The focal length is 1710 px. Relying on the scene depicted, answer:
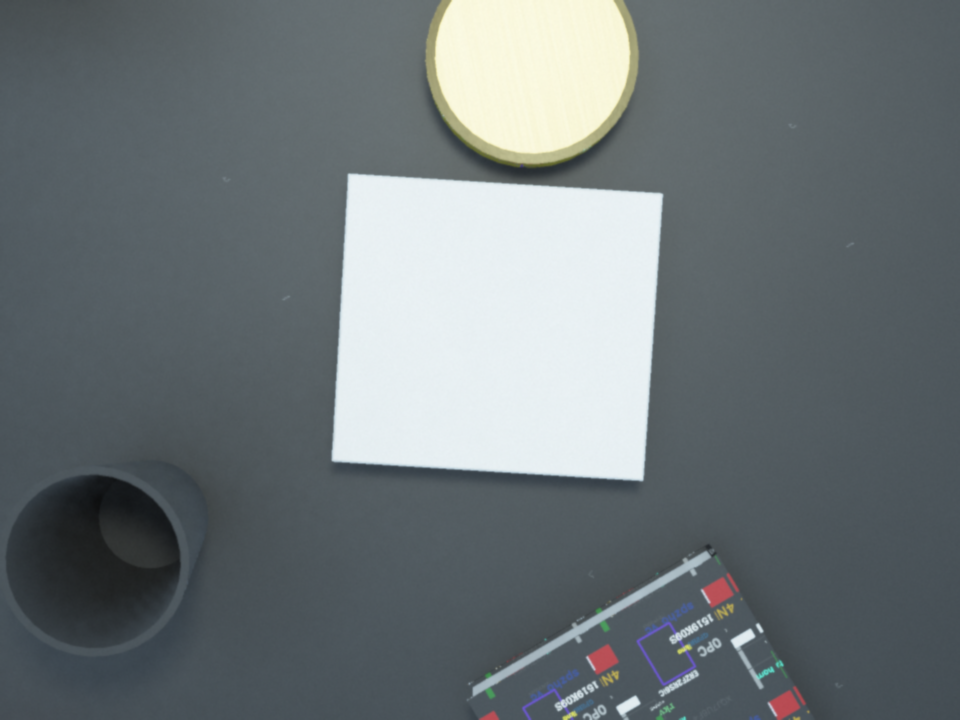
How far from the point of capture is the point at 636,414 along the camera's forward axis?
2.265ft

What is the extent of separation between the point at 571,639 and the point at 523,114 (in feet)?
0.703

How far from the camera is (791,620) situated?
72.5cm

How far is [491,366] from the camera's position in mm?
689

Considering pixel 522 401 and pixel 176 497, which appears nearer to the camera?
pixel 176 497

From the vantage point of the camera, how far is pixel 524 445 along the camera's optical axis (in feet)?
2.267

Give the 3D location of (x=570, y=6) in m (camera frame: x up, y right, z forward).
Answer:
(0.140, 0.036, 0.676)

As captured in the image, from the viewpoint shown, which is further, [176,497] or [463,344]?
[463,344]

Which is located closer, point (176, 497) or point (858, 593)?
point (176, 497)

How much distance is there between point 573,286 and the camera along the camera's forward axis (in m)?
0.687

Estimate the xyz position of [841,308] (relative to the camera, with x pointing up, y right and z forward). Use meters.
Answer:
(0.022, 0.152, 0.718)

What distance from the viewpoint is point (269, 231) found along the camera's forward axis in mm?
716

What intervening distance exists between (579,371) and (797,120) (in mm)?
142

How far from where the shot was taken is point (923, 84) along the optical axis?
0.712 meters

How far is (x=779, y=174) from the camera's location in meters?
0.714

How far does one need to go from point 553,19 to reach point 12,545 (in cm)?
28.9

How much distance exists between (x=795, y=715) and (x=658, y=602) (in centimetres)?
7.3
